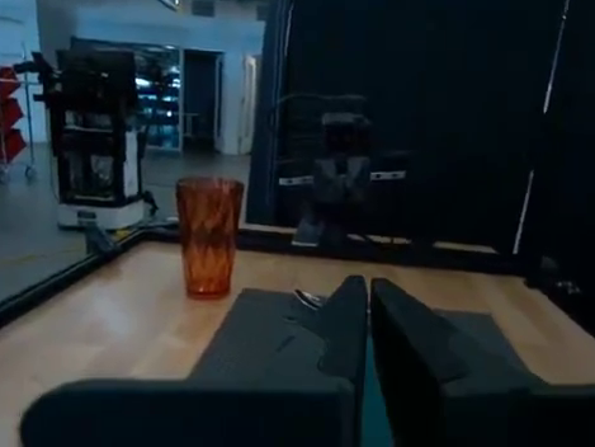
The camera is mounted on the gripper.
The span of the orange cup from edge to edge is 7.2 centimeters.
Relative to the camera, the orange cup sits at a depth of 53.4 centimeters.
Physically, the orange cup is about 16.4 centimeters in length.
